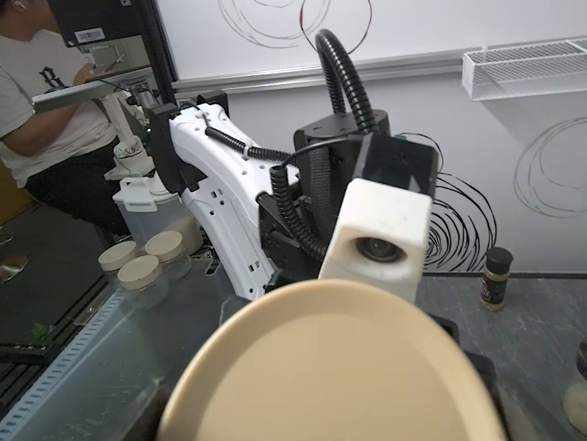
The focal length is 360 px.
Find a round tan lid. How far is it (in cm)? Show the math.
Position in the image: (330, 408)
Edges: (171, 396), (489, 396)
Apparent span = 489 − 171 = 318 px
Physical span ≈ 6.7 cm
Distance = focal length × physical span / apparent span = 360 × 6.7 / 318 = 7.6 cm
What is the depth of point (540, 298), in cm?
64.6
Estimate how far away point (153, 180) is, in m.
0.83
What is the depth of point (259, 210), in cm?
30.5
